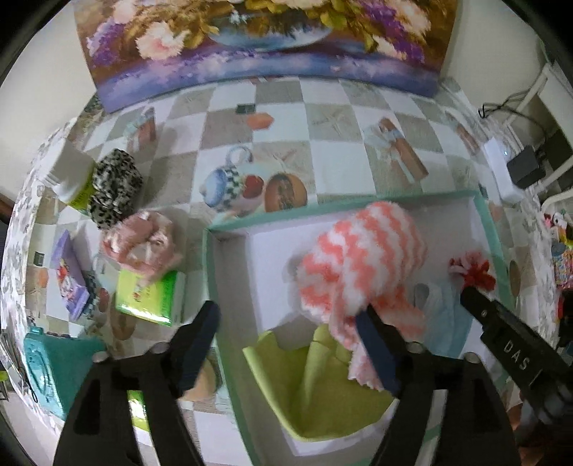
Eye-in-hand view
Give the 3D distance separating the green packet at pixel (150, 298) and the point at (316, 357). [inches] They're about 5.3 inches apart.
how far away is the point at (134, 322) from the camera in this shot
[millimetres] Roughly 167 millimetres from the viewpoint.
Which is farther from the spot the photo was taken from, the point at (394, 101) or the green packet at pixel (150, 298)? The point at (394, 101) lies farther out.
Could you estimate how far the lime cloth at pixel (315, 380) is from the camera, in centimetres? The depth is 12.3 centimetres.
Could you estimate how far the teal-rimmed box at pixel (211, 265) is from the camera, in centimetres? The depth is 15.9 centimetres.
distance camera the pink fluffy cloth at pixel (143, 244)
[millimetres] Its depth is about 153 millimetres.
